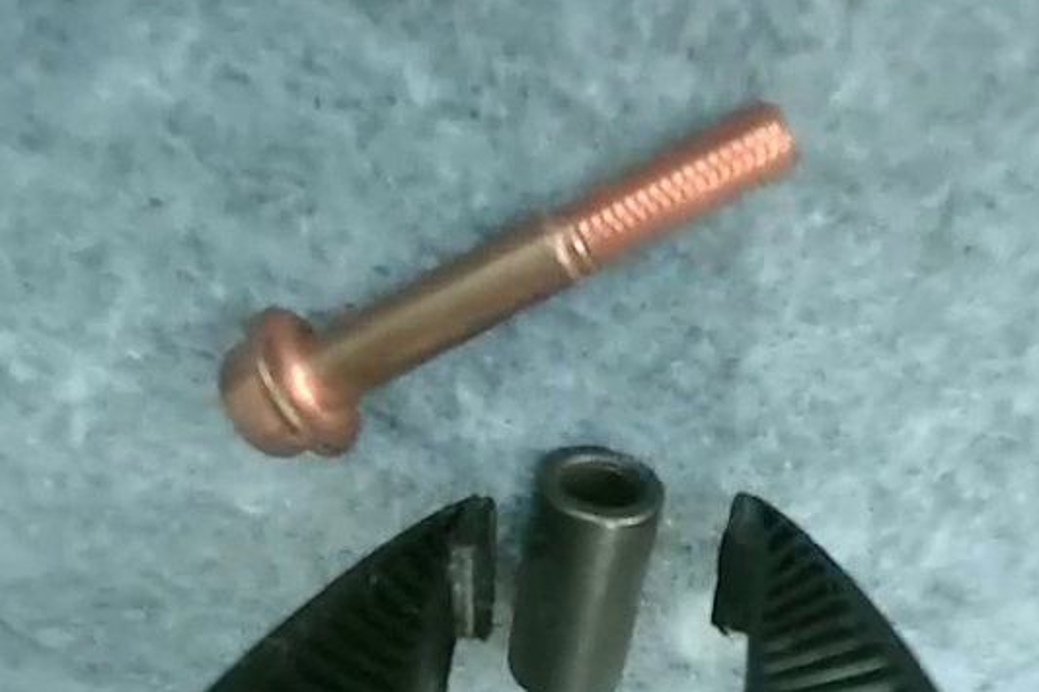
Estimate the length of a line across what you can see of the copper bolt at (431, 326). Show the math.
Physical span ≈ 7.0 cm
Edges: (227, 414), (762, 184)
Apparent span = √((762 − 227)² + (414 − 184)²) = 582 px
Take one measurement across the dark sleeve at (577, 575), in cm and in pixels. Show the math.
Physical span ≈ 1.7 cm
Edges: (519, 564), (641, 588)
Apparent span = √((641 − 519)² + (588 − 564)²) = 124 px
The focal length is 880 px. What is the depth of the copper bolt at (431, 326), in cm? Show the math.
Distance from the camera = focal length × physical span / apparent span = 880 × 7.0 / 582 = 10.6 cm
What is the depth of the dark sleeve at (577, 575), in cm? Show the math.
Distance from the camera = focal length × physical span / apparent span = 880 × 1.7 / 124 = 12.1 cm
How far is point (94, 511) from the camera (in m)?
0.13
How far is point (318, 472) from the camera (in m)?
0.13
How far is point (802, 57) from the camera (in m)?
0.10
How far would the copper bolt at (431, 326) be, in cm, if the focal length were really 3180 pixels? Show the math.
Distance from the camera = focal length × physical span / apparent span = 3180 × 7.0 / 582 = 38.2 cm
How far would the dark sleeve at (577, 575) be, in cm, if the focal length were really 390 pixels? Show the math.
Distance from the camera = focal length × physical span / apparent span = 390 × 1.7 / 124 = 5.3 cm
